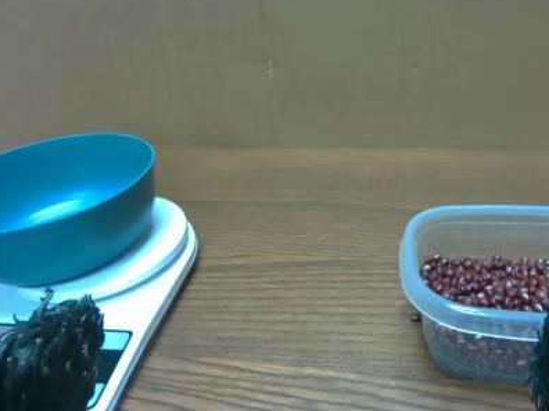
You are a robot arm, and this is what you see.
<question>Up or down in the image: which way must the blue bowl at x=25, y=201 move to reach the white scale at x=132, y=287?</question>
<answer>down</answer>
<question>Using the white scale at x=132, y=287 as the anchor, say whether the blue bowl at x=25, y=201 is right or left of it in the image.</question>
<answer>left</answer>
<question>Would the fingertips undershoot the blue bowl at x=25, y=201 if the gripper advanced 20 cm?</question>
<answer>yes</answer>
